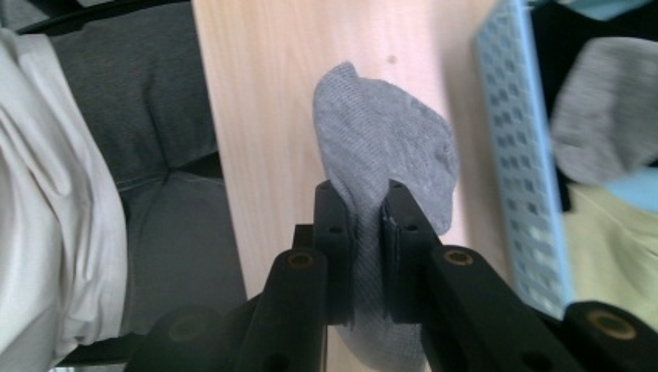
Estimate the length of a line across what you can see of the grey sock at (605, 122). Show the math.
Actual span ≈ 9.7 cm
Edge pixels: (605, 37), (605, 182)
Span in pixels = 182 - 37 = 145 px
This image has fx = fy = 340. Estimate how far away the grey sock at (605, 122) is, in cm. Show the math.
Depth = focal length × actual span / span in pixels = 340 × 9.7 / 145 = 22.7 cm
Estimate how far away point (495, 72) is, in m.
0.23
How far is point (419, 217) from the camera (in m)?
0.08
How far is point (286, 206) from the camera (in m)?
0.27
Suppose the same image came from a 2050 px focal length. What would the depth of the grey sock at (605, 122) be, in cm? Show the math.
Depth = focal length × actual span / span in pixels = 2050 × 9.7 / 145 = 137.1 cm
